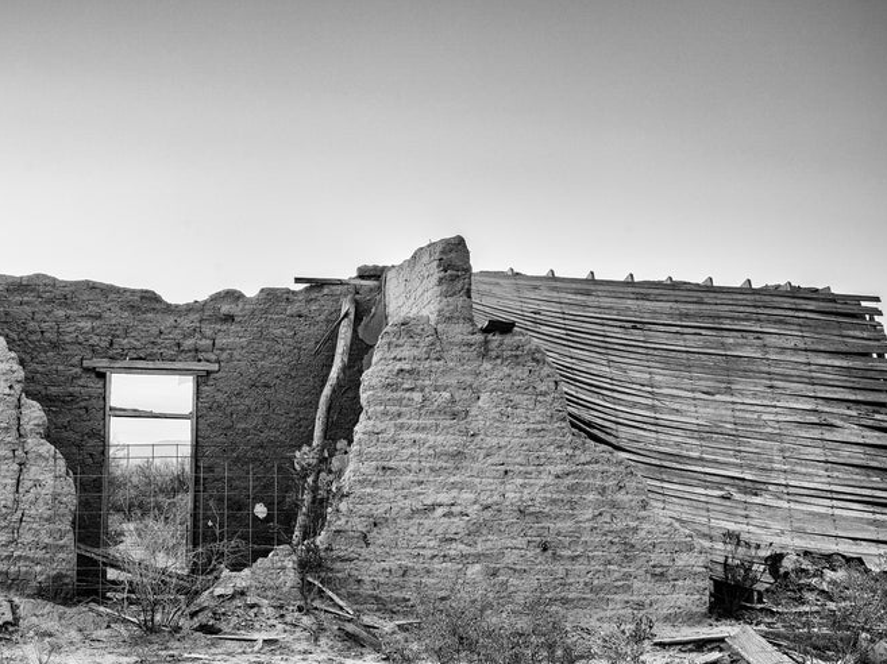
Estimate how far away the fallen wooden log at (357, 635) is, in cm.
727.0
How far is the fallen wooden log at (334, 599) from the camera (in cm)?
766.8
